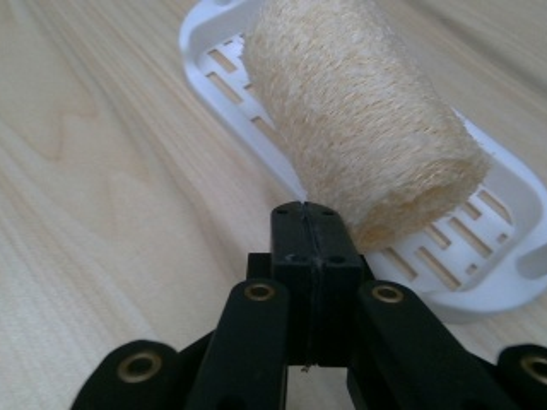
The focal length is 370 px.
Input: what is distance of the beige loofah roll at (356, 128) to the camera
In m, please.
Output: Maybe 0.107 meters.
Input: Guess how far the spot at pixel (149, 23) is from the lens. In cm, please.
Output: Somewhere near 17.7 centimeters.
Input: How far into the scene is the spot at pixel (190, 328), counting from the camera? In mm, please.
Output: It's about 117 millimeters away.
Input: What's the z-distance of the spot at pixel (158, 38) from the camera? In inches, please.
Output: Maybe 6.8 inches.
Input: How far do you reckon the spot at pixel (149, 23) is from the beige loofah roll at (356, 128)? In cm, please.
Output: They're about 12.7 centimeters apart.
